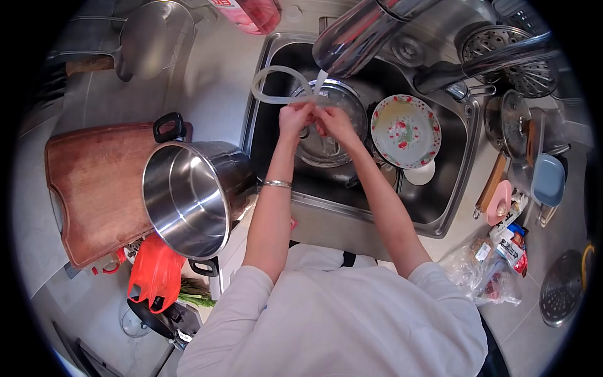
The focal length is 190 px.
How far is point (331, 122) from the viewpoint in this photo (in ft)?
1.22

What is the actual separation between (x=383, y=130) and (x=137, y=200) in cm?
61.4

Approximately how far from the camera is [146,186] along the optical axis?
306mm

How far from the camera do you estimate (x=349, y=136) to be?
36.2 cm

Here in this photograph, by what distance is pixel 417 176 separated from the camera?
0.54 m

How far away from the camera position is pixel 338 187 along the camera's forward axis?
0.72 m

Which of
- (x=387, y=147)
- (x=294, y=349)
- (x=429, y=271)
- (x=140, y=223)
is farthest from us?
(x=387, y=147)

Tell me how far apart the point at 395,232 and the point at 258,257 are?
0.817ft

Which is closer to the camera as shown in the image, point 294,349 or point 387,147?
point 294,349

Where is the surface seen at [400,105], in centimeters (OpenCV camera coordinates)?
(25.1, -24.3, 42.7)

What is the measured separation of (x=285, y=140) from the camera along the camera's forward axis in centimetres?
35.9

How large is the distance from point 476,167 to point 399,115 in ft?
0.86

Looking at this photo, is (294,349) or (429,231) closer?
(294,349)

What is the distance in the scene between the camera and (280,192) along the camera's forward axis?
339 mm

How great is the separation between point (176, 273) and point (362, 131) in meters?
0.70

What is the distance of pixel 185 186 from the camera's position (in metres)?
0.43

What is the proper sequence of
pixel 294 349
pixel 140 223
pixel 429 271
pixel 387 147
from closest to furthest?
pixel 294 349
pixel 429 271
pixel 140 223
pixel 387 147

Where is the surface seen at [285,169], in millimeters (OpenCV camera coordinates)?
(-39, -52, 357)

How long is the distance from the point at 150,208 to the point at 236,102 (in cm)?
31.2

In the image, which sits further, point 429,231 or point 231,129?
point 429,231

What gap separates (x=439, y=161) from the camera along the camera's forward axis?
1.683 feet

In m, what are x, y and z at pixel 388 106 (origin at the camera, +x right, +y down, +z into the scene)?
(0.216, -0.239, 0.438)

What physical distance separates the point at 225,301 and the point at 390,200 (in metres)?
0.33
